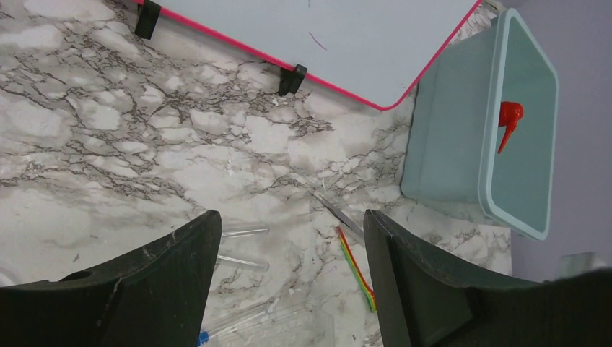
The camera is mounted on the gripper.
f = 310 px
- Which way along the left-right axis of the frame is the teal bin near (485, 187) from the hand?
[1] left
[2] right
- 2
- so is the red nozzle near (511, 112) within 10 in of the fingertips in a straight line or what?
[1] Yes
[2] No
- 2
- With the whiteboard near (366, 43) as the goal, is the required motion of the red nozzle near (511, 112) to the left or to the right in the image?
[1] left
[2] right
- 1
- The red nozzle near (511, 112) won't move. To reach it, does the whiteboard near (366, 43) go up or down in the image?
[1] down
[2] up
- 1
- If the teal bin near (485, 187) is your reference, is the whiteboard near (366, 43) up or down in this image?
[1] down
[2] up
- 2
